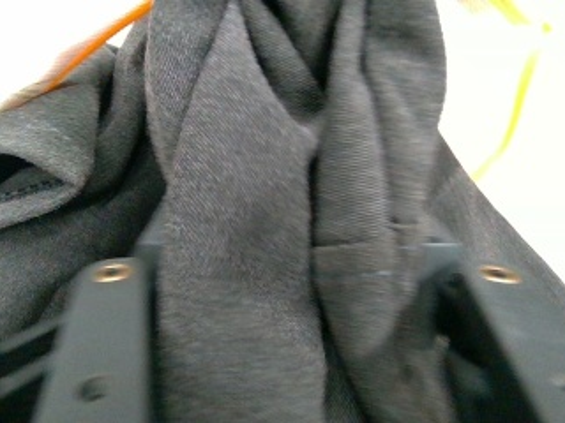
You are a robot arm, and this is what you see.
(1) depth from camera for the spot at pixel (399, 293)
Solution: Approximately 7.5 cm
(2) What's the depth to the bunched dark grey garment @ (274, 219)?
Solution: Approximately 7.1 cm
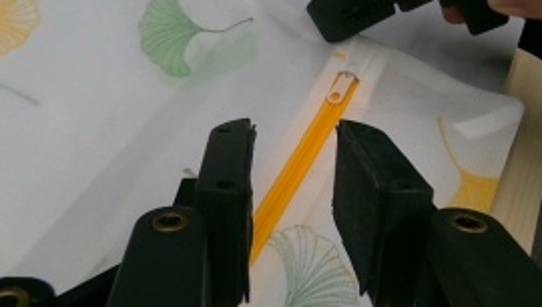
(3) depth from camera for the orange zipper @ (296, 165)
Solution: Approximately 20.8 cm
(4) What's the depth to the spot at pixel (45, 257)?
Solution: Approximately 16.6 cm
